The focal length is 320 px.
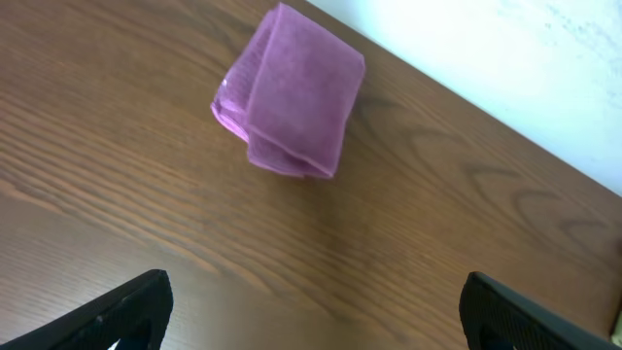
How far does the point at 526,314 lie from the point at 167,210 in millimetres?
322

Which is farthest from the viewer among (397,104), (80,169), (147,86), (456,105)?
(456,105)

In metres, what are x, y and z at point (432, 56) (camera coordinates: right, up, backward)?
(0.172, 0.171, -0.453)

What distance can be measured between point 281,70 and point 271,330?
0.886 ft

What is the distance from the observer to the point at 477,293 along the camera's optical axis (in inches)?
3.38

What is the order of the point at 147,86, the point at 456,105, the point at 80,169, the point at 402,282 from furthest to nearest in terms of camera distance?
the point at 456,105, the point at 402,282, the point at 147,86, the point at 80,169

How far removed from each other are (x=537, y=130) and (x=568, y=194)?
0.12 metres

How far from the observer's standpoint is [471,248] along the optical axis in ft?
1.43

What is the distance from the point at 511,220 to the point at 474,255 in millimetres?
89

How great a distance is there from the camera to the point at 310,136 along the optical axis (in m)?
0.32

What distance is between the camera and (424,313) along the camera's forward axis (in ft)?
1.30

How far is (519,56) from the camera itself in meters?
0.40

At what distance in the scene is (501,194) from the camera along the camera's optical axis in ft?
1.53

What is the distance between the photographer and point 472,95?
479mm

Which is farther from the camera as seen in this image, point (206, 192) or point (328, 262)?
point (328, 262)

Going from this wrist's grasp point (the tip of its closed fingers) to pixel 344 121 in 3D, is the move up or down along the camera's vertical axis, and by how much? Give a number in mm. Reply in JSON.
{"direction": "up", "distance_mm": 93}

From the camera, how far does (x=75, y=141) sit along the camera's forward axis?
1.009ft

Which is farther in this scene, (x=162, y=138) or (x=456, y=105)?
(x=456, y=105)

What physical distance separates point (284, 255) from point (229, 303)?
0.246ft

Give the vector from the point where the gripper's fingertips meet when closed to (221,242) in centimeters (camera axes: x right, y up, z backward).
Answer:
(-9.7, -3.7, -23.9)

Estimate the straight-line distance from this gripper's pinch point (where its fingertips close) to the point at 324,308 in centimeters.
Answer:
28.8

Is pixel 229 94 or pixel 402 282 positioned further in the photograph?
pixel 402 282

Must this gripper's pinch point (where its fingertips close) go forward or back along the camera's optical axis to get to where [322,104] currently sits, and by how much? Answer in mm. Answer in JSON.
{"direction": "forward", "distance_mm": 233}

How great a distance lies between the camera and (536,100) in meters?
0.45

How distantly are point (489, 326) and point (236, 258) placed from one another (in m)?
0.29

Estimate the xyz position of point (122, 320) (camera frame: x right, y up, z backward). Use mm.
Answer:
(-45, -34, -73)

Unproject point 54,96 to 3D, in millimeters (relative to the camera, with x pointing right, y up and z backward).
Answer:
(-256, 78, -308)
